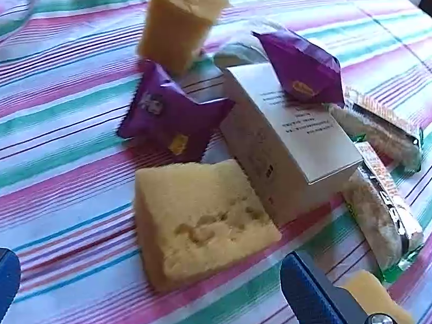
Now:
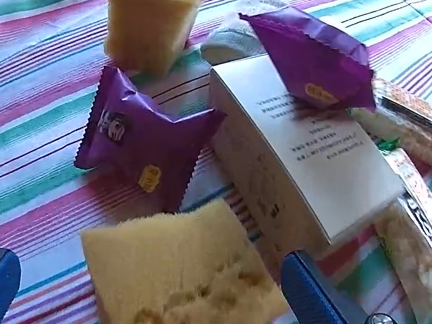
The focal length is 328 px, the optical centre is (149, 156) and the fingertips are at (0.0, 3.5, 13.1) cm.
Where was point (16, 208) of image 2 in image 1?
[65, 165]
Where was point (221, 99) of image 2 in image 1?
[233, 91]
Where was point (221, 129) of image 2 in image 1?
[231, 114]
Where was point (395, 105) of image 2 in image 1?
[363, 109]
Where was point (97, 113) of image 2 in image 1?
[139, 95]
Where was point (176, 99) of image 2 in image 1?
[194, 93]
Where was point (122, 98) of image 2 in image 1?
[161, 84]
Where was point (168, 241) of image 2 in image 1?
[197, 180]
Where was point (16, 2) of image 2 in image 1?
[57, 3]
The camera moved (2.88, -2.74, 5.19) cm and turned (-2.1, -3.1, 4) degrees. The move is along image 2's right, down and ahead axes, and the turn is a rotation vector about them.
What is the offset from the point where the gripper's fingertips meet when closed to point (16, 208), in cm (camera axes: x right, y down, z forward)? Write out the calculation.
In image 1: (65, 165)
Lens distortion: too large to triangulate
Estimated depth ≈ 16.8 cm
Right of the camera ≈ -7.3 cm
Down from the camera ≈ 2.8 cm
From the fingertips = (right, down, depth) - fingertips = (-7.3, 2.8, 16.8) - (0.0, 3.5, 13.1) = (-7.3, -0.7, 3.7) cm
Would closing now pinch that exact spot? no
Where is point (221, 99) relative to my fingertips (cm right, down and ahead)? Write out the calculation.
In image 1: (233, 91)
Lens distortion: too large to triangulate
Estimated depth ≈ 15.1 cm
Right of the camera = (x - centre x) · depth / focal length = (221 - 149) · 15.1 / 328 = 3.3 cm
Down from the camera = (y - centre y) · depth / focal length = (99 - 156) · 15.1 / 328 = -2.6 cm
From the fingertips = (right, down, depth) - fingertips = (3.3, -2.6, 15.1) - (0.0, 3.5, 13.1) = (3.3, -6.1, 2.0) cm
Would closing now pinch that exact spot? no
